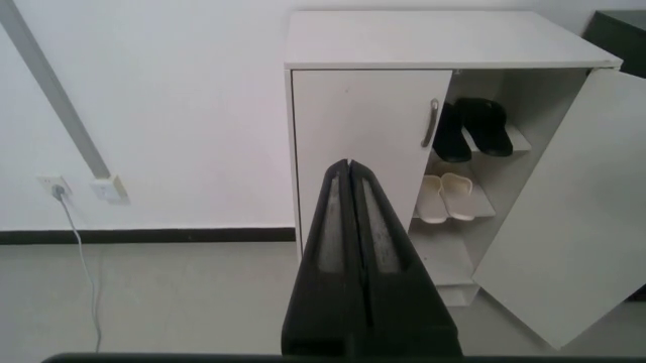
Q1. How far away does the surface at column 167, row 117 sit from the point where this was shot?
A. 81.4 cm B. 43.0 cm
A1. A.

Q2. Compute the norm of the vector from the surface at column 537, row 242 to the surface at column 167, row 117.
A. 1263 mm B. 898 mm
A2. B.

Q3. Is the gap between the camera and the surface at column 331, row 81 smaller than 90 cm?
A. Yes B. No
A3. A.

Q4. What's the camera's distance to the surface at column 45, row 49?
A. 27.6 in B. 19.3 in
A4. A.

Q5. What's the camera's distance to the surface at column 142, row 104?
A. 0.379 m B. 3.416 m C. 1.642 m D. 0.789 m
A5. D.

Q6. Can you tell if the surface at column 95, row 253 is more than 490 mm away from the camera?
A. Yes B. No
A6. A.

